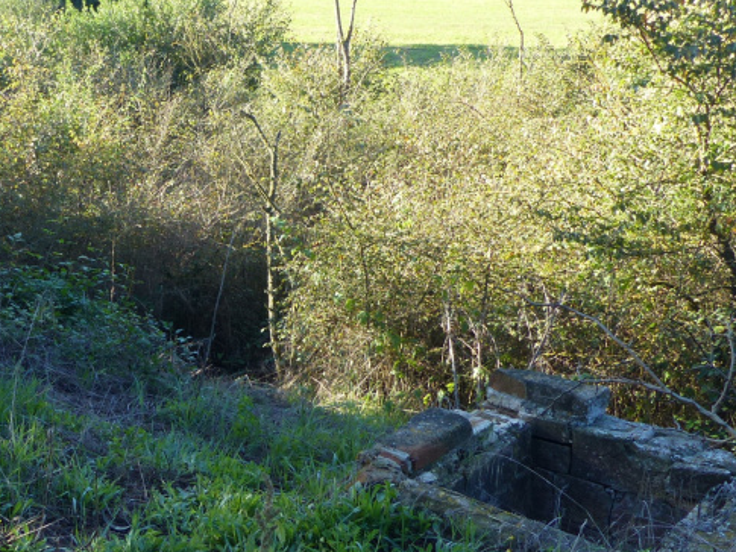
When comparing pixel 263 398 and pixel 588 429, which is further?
pixel 263 398

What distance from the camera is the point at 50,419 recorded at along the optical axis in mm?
3868

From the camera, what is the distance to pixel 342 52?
11.2 metres

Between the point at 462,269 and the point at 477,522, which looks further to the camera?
the point at 462,269

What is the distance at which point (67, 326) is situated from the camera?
526 centimetres

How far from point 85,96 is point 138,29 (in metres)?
5.56

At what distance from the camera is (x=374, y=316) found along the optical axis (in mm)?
7034

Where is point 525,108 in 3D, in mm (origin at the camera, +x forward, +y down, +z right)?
(10706, -1962, 1802)

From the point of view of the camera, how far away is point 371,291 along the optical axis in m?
7.03

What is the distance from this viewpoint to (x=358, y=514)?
3417 millimetres

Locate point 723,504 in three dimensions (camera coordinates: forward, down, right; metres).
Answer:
(4.24, 0.97, 1.50)

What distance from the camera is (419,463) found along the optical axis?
4.02 m

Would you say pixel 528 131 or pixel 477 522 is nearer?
pixel 477 522

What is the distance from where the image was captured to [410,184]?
7.89 meters

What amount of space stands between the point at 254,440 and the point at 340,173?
422cm

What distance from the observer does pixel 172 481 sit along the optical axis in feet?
12.0

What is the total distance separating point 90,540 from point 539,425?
255cm

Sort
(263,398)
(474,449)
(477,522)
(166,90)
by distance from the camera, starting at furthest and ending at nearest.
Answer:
(166,90)
(263,398)
(474,449)
(477,522)

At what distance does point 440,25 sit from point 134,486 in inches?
1041

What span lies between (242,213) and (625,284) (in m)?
3.69

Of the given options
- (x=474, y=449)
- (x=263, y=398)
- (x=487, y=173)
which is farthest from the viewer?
(x=487, y=173)

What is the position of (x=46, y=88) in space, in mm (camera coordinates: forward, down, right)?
(10103, -2213, -3800)

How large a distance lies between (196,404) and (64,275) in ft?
6.97
